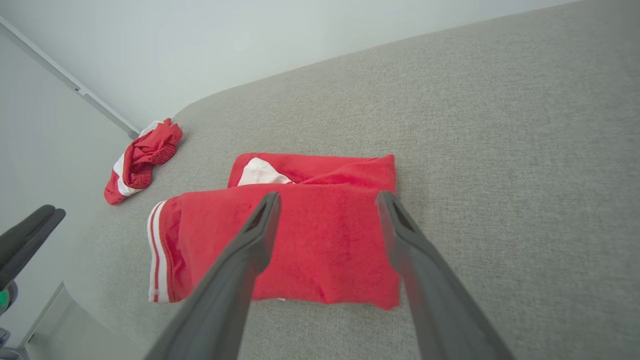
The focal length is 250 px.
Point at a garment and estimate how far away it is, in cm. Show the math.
Pixel: (150, 151)
Edges: (108, 202), (172, 123)
Size in pixels = √((172 - 108)² + (202 - 123)²) = 102 px
Real size ≈ 17.6 cm
Distance = focal length · real size / size in pixels = 250 · 17.6 / 102 = 43.1 cm
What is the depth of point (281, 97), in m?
0.387
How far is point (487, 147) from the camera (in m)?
0.193
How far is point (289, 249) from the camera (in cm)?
16.7
